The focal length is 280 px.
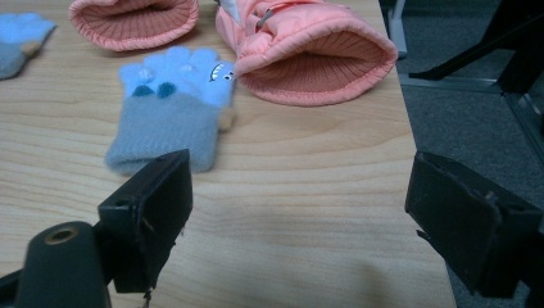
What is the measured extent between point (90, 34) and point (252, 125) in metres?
0.164

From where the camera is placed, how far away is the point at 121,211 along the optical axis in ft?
0.199

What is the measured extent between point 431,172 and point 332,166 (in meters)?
0.072

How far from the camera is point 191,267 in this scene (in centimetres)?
11.9

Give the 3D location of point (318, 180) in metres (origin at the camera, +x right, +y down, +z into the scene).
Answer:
(0.025, 0.014, 0.145)

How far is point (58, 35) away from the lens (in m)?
0.278

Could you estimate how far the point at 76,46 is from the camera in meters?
0.259

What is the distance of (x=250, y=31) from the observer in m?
0.185

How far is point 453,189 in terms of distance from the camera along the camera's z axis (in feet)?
0.236

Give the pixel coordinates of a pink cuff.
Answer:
(308, 50)

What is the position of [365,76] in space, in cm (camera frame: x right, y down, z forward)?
(6.1, -5.1, 18.3)

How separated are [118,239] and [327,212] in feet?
0.308

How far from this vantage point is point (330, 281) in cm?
11.2

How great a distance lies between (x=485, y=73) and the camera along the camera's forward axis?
47.60 inches

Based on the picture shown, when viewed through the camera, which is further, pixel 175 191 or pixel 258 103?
pixel 258 103

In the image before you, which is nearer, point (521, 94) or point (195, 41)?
point (195, 41)

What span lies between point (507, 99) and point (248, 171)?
4.435ft

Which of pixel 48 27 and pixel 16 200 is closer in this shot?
pixel 16 200
